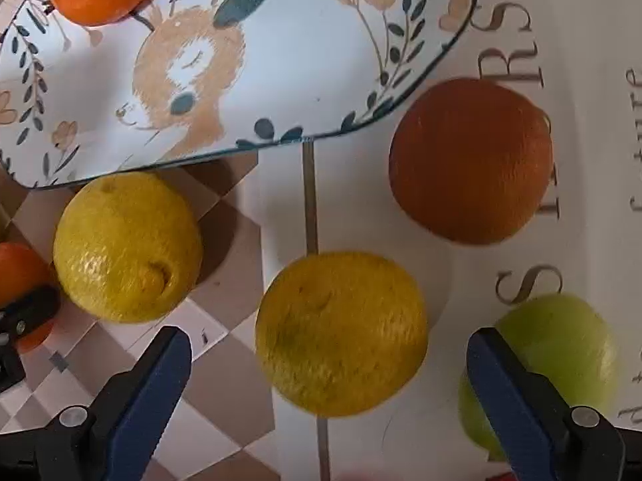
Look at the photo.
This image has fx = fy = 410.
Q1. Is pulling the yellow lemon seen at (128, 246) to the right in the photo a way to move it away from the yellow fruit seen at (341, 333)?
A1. no

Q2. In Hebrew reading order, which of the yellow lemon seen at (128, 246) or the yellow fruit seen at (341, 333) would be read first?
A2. the yellow fruit

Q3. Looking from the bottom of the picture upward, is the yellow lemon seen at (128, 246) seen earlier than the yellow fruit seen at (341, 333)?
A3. no

